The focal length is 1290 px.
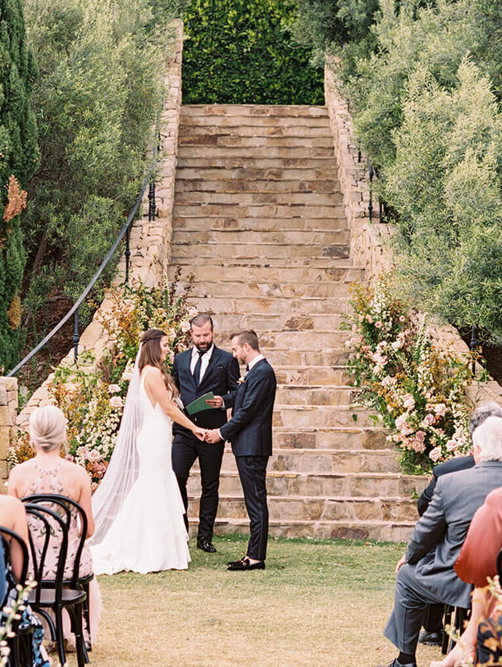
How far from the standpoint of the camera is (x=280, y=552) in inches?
408

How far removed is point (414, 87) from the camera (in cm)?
1345

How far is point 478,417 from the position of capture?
6.59m

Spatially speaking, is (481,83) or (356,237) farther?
(356,237)

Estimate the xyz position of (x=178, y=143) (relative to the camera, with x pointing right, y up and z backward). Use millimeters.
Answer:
(-1112, 2904, -19663)

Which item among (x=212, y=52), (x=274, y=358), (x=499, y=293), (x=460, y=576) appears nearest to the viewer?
(x=460, y=576)

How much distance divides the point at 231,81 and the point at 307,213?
5947mm

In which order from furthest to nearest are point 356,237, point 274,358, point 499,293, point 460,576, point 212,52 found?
point 212,52 → point 356,237 → point 274,358 → point 499,293 → point 460,576

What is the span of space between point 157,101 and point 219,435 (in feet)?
25.4

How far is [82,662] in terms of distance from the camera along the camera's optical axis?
6249 mm

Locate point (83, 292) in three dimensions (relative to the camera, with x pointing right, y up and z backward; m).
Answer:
(-1.80, 0.44, -13.83)

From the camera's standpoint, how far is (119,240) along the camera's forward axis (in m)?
14.3

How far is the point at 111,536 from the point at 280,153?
34.9 ft

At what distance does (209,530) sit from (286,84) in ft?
43.1

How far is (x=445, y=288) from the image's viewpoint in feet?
35.4

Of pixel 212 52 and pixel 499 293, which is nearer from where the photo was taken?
pixel 499 293

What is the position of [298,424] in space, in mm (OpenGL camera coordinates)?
(450, -867, -12340)

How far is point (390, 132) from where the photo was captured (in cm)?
1462

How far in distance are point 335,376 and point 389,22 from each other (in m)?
5.05

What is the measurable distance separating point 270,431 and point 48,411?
356cm

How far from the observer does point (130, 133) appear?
53.6ft

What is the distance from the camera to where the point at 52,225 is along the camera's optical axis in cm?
1483
